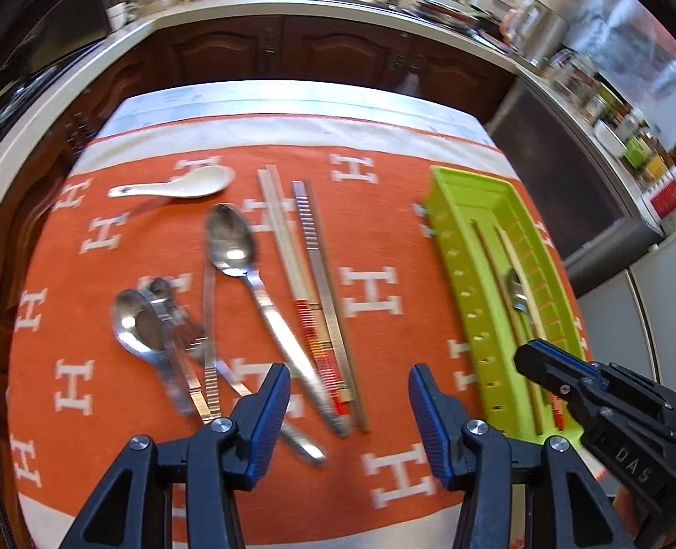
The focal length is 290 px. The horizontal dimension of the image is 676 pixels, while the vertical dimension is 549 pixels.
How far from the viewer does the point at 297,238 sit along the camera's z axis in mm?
251

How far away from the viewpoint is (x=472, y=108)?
0.818 metres

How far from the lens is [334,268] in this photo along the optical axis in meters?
0.243

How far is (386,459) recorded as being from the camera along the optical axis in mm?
175

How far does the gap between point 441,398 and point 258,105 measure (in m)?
0.416

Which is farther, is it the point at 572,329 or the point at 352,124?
the point at 352,124

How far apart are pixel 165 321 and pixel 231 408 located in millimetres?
82

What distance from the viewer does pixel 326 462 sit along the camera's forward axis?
0.168 meters

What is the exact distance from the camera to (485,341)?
0.205 meters

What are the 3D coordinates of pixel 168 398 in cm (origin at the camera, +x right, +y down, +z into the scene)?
(-12.3, 8.6, 16.8)

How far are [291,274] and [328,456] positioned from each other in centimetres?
14.1

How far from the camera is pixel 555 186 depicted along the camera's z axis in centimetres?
60.3

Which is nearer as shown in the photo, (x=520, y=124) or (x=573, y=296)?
(x=573, y=296)

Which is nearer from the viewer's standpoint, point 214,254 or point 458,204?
point 214,254

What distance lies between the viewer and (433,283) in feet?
0.838

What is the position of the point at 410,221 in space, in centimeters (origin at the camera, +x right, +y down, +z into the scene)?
(7.3, -5.4, 28.6)

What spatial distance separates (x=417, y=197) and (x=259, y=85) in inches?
12.71
